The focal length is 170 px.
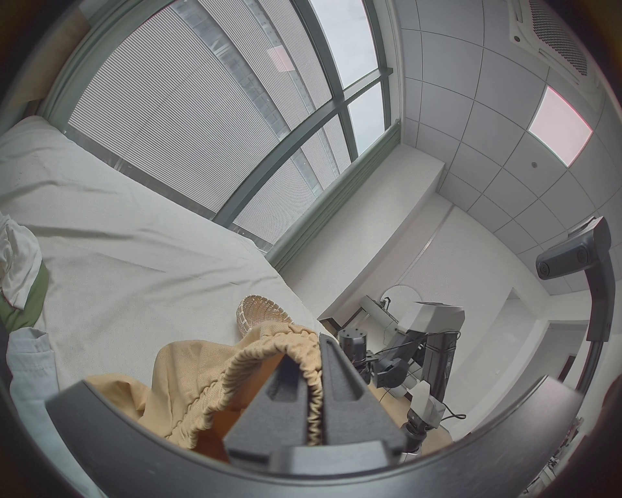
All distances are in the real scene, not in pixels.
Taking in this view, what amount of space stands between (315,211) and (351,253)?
0.660 m

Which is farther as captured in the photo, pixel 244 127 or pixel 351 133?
pixel 351 133

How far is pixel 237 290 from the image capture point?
2.370 feet

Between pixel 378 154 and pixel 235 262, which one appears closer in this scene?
pixel 235 262

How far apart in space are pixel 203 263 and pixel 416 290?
2.683 metres

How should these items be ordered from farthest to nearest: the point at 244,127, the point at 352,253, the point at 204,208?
1. the point at 352,253
2. the point at 204,208
3. the point at 244,127

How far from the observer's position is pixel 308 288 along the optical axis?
2.069m

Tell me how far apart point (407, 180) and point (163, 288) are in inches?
104.04

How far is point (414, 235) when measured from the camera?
2.430m

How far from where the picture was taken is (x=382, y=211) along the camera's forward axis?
204.0 centimetres

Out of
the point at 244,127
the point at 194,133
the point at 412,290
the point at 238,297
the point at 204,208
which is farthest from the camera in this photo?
the point at 412,290

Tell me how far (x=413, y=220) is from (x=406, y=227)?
21.9cm

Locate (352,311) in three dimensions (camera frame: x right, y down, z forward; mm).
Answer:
(635, 952, 2469)

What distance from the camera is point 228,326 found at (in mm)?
493

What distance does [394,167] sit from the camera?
2136 millimetres

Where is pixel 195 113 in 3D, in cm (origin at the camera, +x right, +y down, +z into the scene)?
(-73.2, -85.7, 73.6)

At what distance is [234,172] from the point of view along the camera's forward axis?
1233 millimetres

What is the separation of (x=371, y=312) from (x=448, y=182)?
2303mm

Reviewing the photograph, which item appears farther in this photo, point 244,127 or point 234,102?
point 244,127

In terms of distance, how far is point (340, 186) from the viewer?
76.17 inches

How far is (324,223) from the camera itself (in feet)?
7.119

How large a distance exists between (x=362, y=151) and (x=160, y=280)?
2401 millimetres

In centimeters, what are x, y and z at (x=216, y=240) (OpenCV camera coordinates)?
(-59.9, -5.6, 98.0)
